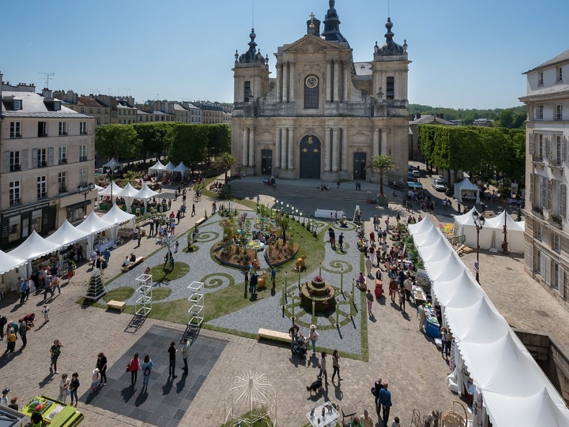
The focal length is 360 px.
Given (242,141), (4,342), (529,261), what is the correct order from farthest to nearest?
(242,141)
(529,261)
(4,342)

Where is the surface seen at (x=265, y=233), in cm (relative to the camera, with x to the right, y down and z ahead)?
(-151, 159, 2926)

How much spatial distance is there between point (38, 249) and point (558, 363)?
26241mm

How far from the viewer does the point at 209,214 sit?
36506 millimetres

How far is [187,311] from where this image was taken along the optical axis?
59.6 feet

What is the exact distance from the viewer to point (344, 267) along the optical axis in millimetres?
23933

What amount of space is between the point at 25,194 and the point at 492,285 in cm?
3289

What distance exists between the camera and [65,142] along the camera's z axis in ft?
101

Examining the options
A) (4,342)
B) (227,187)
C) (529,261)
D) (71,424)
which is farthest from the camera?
(227,187)

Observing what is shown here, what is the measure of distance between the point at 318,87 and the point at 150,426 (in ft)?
154

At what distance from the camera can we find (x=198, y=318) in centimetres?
1706

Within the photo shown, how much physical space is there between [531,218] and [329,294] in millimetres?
13819

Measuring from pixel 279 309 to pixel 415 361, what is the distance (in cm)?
700

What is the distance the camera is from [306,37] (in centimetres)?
4929

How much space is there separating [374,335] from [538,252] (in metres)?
12.8

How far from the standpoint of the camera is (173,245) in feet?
89.9

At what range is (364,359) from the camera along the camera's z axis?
1463 cm

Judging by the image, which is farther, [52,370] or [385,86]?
[385,86]

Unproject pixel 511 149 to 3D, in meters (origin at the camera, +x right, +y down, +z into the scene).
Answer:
(27.72, -7.81, 44.00)

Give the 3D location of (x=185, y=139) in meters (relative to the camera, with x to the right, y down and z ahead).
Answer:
(-15.22, -11.31, 55.54)

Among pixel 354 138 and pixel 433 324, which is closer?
pixel 433 324

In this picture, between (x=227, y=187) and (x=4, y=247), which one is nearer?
(x=4, y=247)

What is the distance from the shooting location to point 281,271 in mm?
23376
